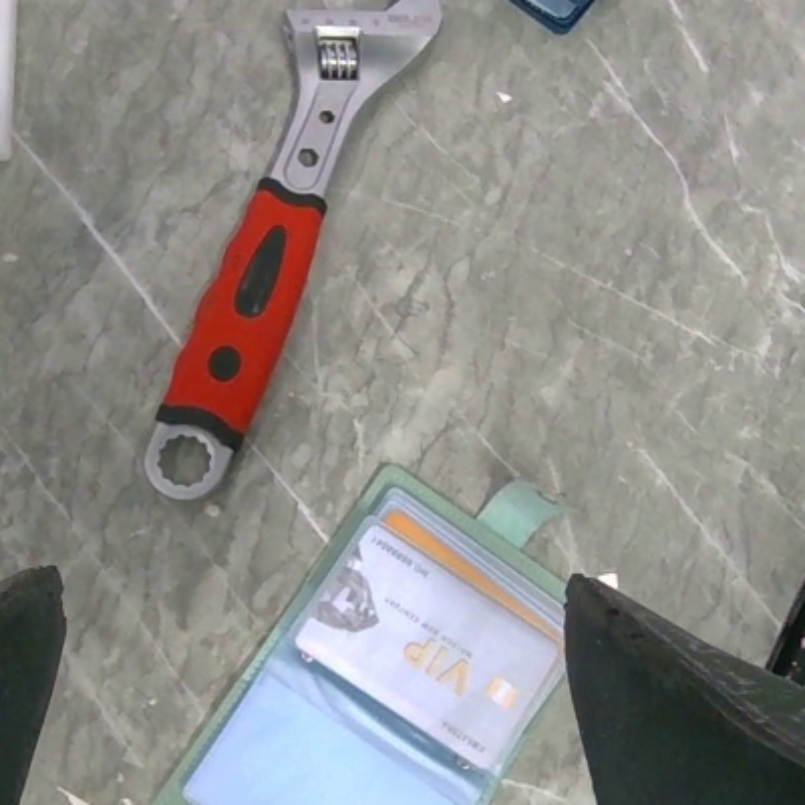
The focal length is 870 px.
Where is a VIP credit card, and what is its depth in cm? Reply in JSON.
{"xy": [415, 628], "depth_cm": 32.4}
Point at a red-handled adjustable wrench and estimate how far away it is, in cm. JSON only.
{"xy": [357, 45], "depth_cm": 36.6}
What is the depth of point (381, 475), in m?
0.343
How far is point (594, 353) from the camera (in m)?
0.367
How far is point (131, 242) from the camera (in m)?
0.354
